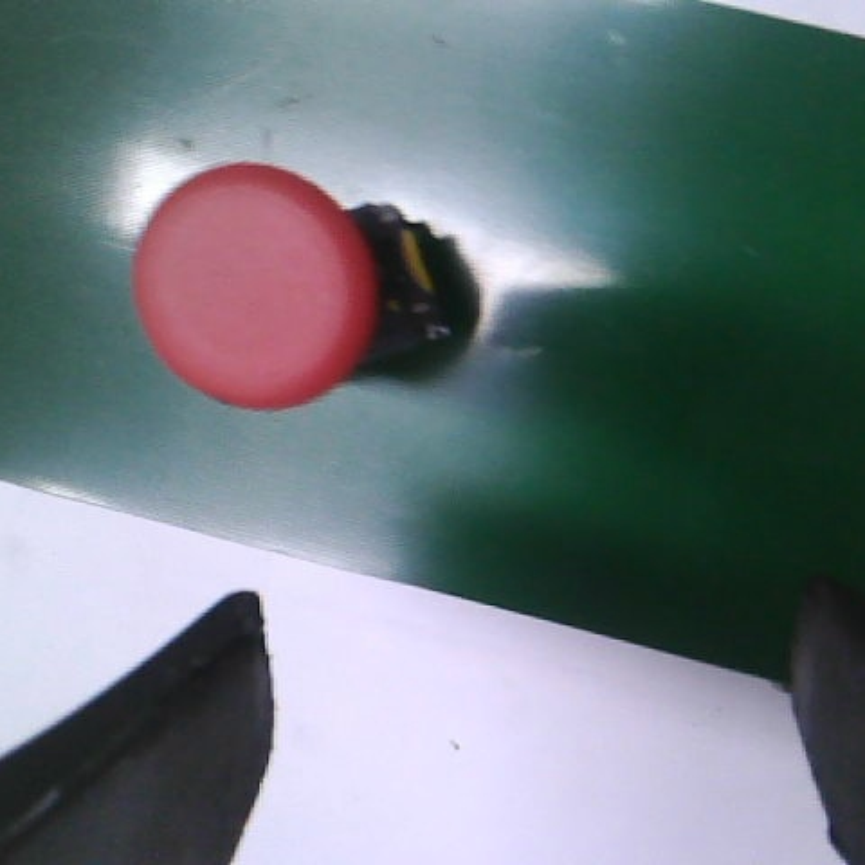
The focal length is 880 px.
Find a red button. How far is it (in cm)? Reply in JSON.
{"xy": [254, 274], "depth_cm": 12.8}
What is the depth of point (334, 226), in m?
0.129
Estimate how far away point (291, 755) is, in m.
0.296
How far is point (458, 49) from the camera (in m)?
0.200
